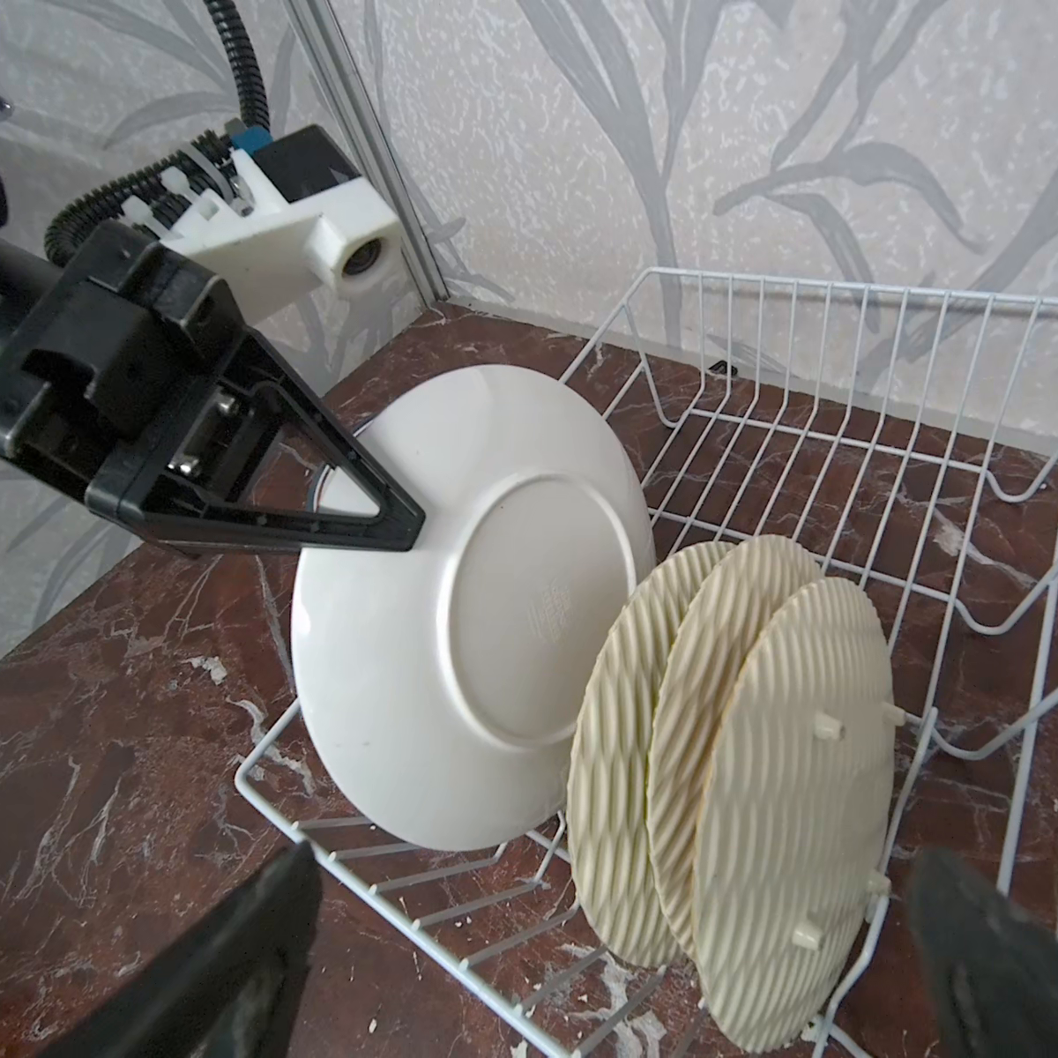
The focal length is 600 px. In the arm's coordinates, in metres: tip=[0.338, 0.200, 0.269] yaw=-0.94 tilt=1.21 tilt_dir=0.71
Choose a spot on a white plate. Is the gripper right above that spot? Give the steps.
White plate: at (458, 622)
Going straight down, the gripper lands at: (703, 1003)
Offset right in the picture ≈ -0.073 m
Offset up in the picture ≈ 0.099 m
Picture right, in the arm's axes = (cos(yaw), sin(yaw)) = (cos(-0.94), sin(-0.94)) = (0.590, -0.808)
Picture up, in the arm's axes = (-sin(yaw), cos(yaw)) = (0.808, 0.590)
Move = offset right × picture right + offset up × picture up = -0.073 × (0.590, -0.808) + 0.099 × (0.808, 0.590) = (0.037, 0.117) m
Target = tip + move = (0.338, 0.200) + (0.037, 0.117) = (0.375, 0.317) m
Distance to move = √(0.037² + 0.117²) = 0.123 m
Lined up (within 0.02 m)? 0.123 ≥ 0.02, so no
